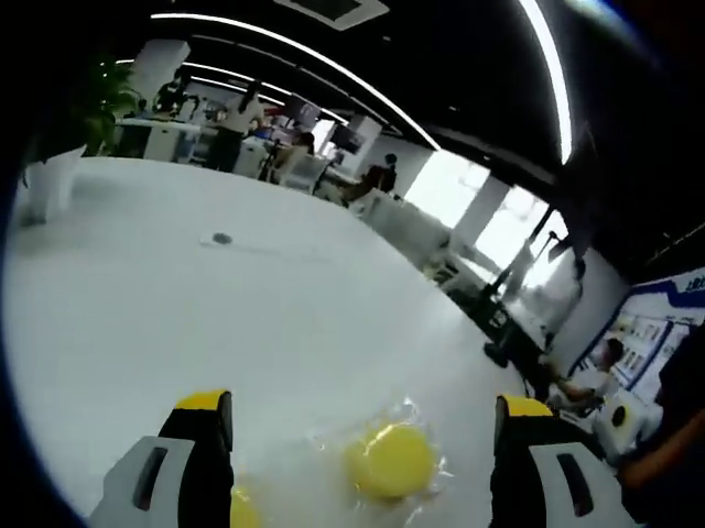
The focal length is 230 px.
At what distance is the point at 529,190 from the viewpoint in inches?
139.40

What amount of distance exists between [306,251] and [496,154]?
14.193 feet

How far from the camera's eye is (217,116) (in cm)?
155.7

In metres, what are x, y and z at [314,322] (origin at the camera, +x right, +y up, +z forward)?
(-0.072, -0.051, 0.327)

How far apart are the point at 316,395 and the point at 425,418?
0.504 feet

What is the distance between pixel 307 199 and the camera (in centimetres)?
93.3

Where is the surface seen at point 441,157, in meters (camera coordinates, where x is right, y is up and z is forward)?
(1.839, 3.125, 4.778)

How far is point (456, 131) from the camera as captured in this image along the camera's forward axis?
3.537m

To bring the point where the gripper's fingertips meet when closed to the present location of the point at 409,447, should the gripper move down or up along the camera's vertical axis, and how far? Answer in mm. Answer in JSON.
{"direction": "down", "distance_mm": 97}

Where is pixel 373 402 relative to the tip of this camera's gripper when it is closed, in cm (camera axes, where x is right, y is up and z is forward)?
(1.4, -8.8, 13.5)

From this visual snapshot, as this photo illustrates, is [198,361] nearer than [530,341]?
Yes

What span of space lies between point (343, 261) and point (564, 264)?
162.39 inches

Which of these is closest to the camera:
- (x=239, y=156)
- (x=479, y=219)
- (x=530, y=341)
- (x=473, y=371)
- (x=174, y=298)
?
(x=174, y=298)

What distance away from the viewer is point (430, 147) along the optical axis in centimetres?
488.9

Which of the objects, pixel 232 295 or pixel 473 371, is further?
pixel 473 371

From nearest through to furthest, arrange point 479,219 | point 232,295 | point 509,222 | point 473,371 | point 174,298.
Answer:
point 174,298 < point 232,295 < point 473,371 < point 509,222 < point 479,219

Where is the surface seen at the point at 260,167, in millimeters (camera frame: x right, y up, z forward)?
(-1353, 1558, 2523)

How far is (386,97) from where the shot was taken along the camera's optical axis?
316.7 centimetres

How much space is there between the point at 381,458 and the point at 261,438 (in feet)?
0.341

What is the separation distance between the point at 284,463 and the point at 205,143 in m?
3.069

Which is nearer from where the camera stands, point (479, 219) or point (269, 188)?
point (269, 188)

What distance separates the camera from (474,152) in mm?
3917

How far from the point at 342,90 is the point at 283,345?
5.664 metres

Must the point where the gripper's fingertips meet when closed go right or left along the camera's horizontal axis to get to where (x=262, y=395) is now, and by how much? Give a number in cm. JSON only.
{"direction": "left", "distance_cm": 9.6}

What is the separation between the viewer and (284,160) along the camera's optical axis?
231.8 centimetres

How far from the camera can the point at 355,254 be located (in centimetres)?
65.1

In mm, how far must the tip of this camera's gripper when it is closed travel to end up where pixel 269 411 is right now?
123
